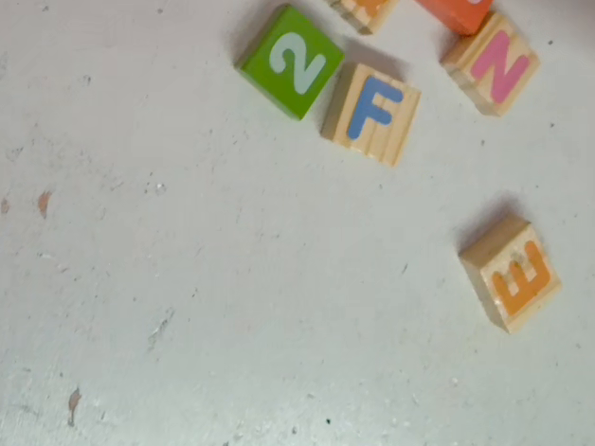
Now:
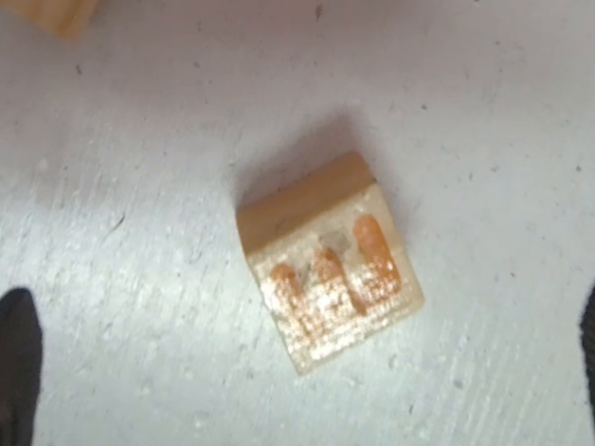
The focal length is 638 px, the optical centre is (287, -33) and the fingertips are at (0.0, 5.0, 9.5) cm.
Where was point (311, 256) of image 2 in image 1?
[507, 266]
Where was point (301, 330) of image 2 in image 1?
[506, 305]
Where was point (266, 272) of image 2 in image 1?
[489, 276]
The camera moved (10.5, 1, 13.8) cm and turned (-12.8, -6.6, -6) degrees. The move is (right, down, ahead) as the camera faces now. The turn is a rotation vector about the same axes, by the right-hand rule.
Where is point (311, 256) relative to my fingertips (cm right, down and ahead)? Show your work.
Same point in image 1: (507, 266)
Lens distortion: small
With the camera's turn undone = (507, 266) rotated by (12.8, 6.6, 6) degrees = (547, 139)
Disparity in x = 547 - 311 = 236 px
Pixels from centre = 547 - 287 = 260 px
Depth = (focal length * move right - pixels from centre * move ahead) / disparity = (638 * 10.5 - 260 * 13.8) / 236 = (6699 - 3588) / 236 = 3111 / 236 = 13.2 cm
Right of the camera: about 0.5 cm
Down from the camera: about 5.6 cm
Offset = (right, down, depth) - fingertips = (0.5, 5.6, 13.2) - (0.0, 5.0, 9.5) = (0.5, 0.6, 3.7) cm
Between the fingers? no
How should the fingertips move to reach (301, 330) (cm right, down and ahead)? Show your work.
Same point in image 1: (506, 305)
Lens distortion: small
With the camera's turn undone = (506, 305) rotated by (12.8, 6.6, 6) degrees = (539, 172)
Disparity in x = 539 - 301 = 238 px
Pixels from centre = 539 - 287 = 252 px
Depth = (focal length * move right - pixels from centre * move ahead) / disparity = (638 * 10.5 - 252 * 13.8) / 238 = (6699 - 3477.6) / 238 = 3221.4 / 238 = 13.5 cm
Right of the camera: about 0.3 cm
Down from the camera: about 7.2 cm
Offset = (right, down, depth) - fingertips = (0.3, 7.2, 13.5) - (0.0, 5.0, 9.5) = (0.3, 2.2, 4.0) cm
Between the fingers? no
